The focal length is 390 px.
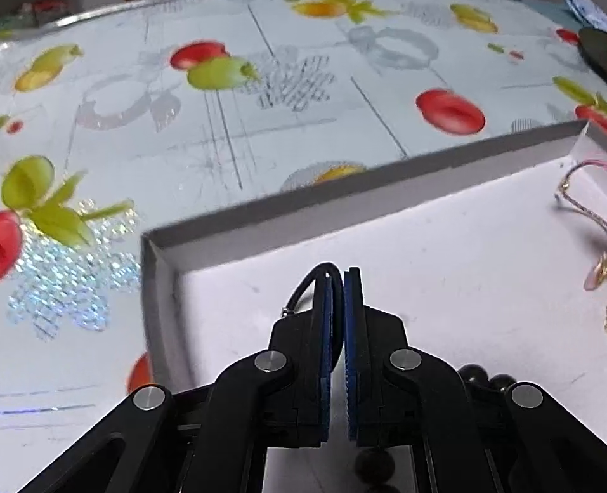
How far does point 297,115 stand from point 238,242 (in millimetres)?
123

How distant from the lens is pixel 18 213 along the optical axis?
200mm

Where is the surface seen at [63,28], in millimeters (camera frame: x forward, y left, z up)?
(344, 294, 239)

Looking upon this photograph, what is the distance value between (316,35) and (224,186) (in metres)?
0.206

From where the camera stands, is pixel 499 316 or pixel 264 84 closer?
pixel 499 316

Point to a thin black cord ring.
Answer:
(304, 292)

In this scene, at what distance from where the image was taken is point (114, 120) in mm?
252

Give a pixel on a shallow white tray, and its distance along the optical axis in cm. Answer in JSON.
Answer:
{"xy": [372, 194], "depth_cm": 19.0}

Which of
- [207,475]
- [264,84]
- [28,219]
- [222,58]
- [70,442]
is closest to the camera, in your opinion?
[207,475]

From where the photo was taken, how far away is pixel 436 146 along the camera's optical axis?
0.248 meters

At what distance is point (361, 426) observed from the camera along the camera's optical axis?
0.070 meters

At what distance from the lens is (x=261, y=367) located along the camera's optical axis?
0.082 metres

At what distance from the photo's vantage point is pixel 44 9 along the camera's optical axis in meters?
0.721

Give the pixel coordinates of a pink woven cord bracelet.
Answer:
[593,213]

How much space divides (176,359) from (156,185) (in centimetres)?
11.3

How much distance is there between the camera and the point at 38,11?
2.344 feet

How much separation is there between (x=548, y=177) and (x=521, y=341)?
0.128 m

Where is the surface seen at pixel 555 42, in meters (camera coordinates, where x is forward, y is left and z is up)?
(0.385, -0.334, 0.261)

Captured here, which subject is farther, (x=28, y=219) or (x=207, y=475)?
(x=28, y=219)

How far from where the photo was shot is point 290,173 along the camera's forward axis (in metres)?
0.228
